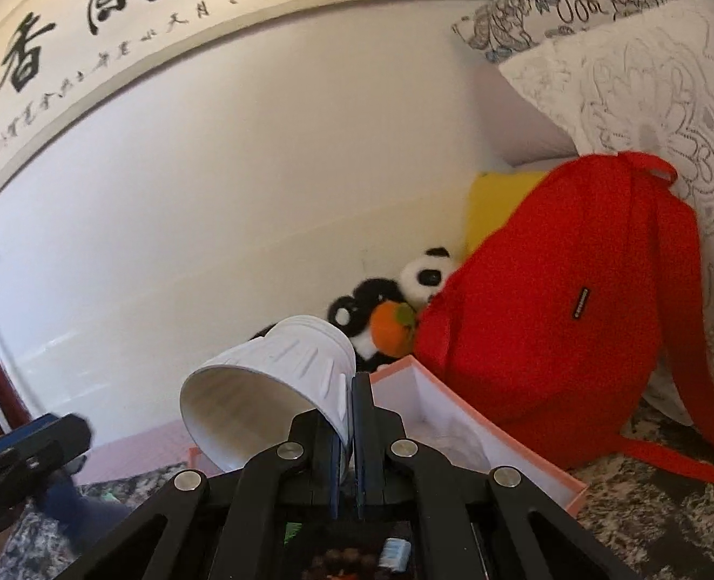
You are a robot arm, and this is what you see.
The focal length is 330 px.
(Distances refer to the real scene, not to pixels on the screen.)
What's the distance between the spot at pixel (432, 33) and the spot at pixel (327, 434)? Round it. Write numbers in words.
Ninety-six centimetres.
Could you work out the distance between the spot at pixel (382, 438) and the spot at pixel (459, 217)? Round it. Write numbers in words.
Eighty centimetres.
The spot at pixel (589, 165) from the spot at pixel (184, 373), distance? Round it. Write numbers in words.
Ninety-five centimetres.
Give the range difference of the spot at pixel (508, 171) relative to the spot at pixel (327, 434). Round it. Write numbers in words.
Seventy-one centimetres.
